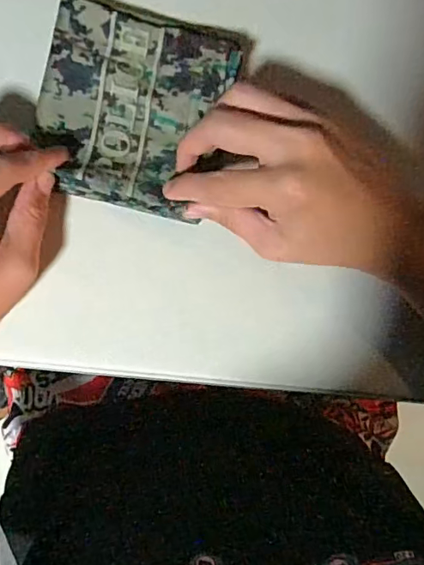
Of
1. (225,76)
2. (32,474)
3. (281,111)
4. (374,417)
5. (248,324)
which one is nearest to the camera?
(281,111)

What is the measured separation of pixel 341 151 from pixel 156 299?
156 millimetres

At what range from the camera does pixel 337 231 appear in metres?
0.28

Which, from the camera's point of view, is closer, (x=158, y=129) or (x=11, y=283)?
(x=11, y=283)

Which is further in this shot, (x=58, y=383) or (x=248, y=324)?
(x=58, y=383)

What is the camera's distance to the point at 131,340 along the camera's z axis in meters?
0.35

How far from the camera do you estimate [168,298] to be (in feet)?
1.16

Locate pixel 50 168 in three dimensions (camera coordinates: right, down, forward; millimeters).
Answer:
(-99, -69, 312)

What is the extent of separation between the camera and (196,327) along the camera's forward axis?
13.92 inches

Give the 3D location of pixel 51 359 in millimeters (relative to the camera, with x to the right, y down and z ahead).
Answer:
(-110, 53, 336)

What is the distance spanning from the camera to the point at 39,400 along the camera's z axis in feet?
1.63

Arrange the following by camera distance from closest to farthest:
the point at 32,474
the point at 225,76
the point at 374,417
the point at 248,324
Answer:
the point at 225,76
the point at 248,324
the point at 32,474
the point at 374,417

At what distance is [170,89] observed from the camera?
33.2 cm

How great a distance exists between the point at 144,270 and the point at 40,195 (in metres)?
0.08

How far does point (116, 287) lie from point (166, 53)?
15.5 cm

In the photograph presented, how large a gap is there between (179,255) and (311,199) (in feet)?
0.38

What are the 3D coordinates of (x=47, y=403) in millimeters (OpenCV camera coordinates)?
(-167, 123, 494)

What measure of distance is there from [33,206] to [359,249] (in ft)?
0.64

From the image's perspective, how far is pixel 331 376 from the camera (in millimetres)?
349

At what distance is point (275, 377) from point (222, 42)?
0.726ft

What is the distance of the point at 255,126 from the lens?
0.28m

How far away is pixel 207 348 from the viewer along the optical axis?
0.35 meters

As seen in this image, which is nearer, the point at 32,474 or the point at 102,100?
the point at 102,100
